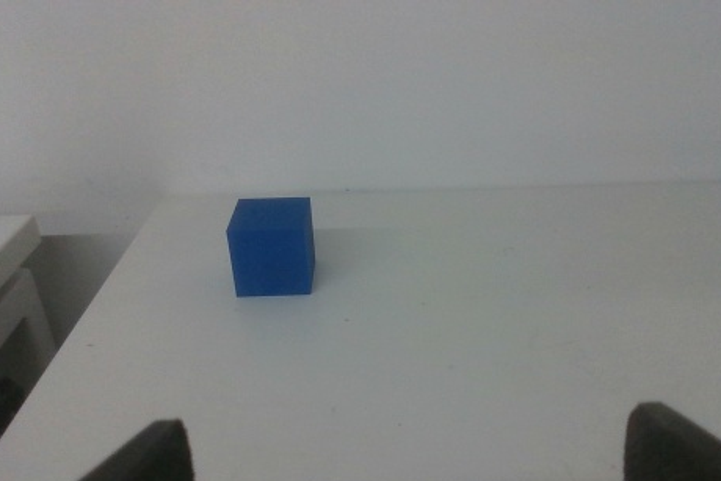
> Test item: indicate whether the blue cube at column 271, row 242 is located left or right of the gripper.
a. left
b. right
a
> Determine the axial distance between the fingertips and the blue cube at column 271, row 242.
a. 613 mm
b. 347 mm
b
